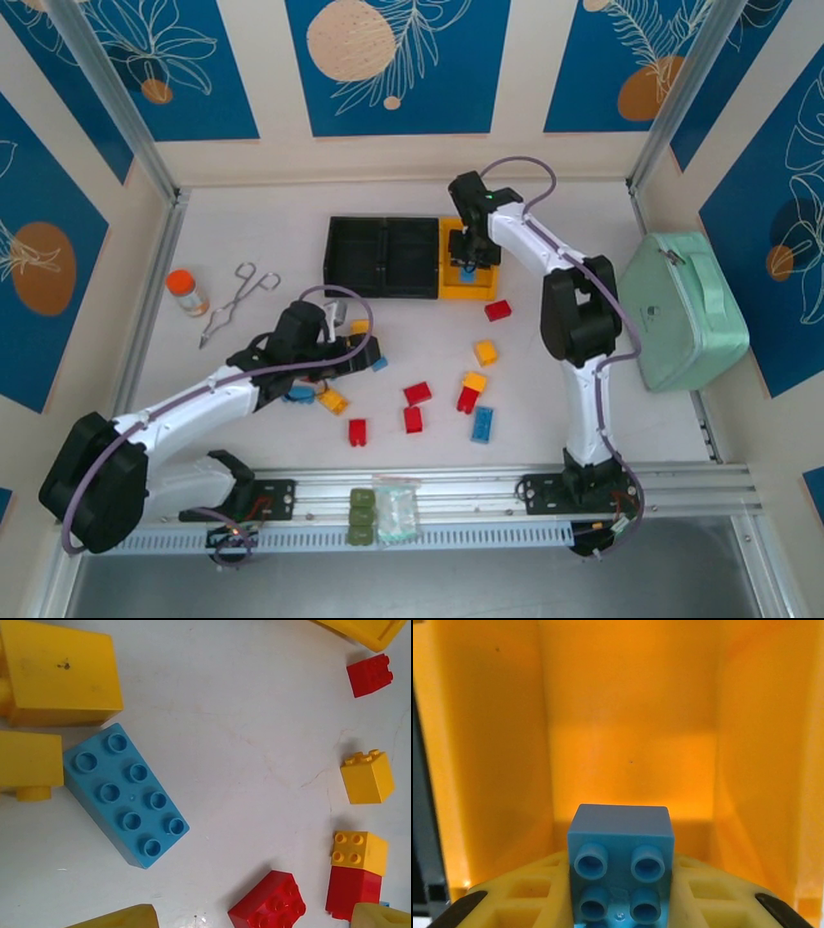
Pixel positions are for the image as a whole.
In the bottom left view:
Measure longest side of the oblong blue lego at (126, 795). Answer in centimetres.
Roughly 6.2 centimetres.
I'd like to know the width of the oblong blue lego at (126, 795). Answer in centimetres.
My estimate is 3.4 centimetres.
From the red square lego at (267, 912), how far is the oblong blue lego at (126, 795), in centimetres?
roughly 11.5 centimetres
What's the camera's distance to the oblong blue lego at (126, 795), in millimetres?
It's roughly 147 millimetres from the lens.
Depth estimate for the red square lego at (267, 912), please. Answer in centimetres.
I'd say 20.4 centimetres.
